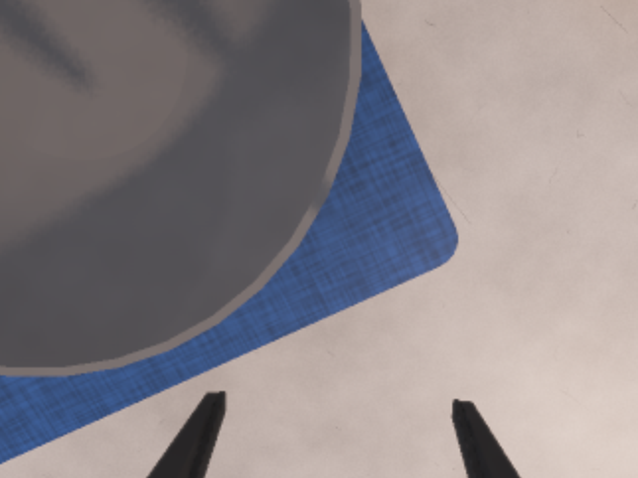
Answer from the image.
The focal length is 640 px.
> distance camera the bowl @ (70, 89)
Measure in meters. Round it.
About 0.23 m.
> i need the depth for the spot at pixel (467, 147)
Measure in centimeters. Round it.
24 cm, roughly.
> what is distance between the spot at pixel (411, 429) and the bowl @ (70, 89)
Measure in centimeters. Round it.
~19 cm
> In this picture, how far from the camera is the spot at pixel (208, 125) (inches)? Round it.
The depth is 9 in.
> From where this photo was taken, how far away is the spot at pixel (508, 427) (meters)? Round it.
0.27 m.
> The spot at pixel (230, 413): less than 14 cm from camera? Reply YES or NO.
NO
